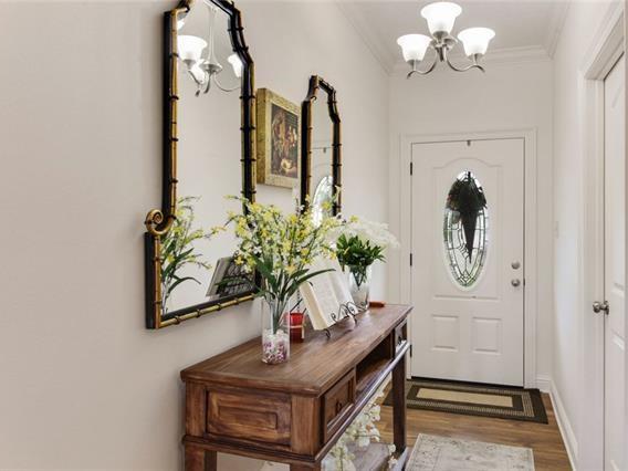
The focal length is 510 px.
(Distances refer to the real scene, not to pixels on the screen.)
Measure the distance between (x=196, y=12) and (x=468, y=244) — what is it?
309cm

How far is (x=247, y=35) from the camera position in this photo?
1.92m

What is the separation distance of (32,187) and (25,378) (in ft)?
1.26

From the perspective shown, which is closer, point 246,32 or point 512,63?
point 246,32

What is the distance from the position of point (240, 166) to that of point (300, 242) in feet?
1.29

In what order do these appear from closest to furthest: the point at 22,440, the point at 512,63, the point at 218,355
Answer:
the point at 22,440
the point at 218,355
the point at 512,63

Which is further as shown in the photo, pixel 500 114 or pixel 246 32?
pixel 500 114

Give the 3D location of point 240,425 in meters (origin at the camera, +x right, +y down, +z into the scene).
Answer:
(-0.20, 0.52, 1.41)

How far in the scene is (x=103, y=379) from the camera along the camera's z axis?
1.23 metres

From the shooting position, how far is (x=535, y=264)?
3.93 metres

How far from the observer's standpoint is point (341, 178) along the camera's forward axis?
292 centimetres

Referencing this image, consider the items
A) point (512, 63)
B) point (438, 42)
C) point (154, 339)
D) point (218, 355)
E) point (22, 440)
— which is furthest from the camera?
point (512, 63)

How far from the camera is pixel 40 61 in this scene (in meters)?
1.07

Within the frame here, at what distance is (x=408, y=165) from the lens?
13.9 feet

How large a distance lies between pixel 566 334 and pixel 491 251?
1.03 m

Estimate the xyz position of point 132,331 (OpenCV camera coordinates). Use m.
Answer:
(-0.46, 0.24, 1.32)

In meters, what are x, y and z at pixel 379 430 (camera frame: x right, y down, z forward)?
(0.41, 1.23, 3.22)

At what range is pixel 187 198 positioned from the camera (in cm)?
152

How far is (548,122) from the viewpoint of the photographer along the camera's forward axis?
153 inches

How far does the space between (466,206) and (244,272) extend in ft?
8.95

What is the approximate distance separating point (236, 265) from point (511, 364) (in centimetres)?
302

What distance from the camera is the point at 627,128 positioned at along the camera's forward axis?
1.61 meters

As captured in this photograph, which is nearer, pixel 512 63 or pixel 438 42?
pixel 438 42
